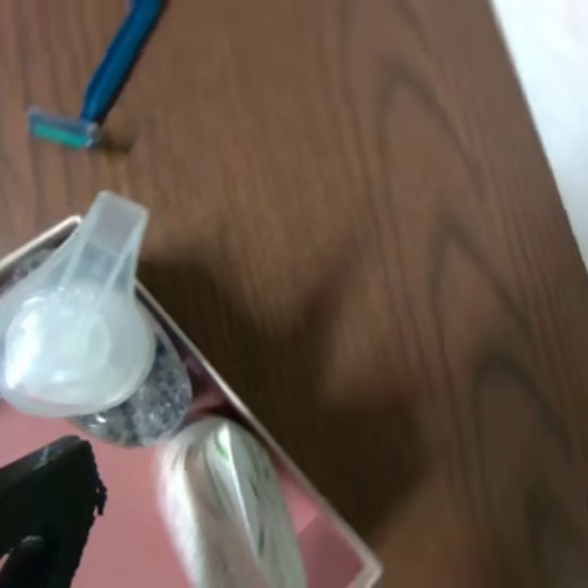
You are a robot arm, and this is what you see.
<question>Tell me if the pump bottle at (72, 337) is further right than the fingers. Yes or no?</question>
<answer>No.</answer>
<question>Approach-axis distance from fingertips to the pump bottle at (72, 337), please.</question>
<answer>7.0cm.</answer>
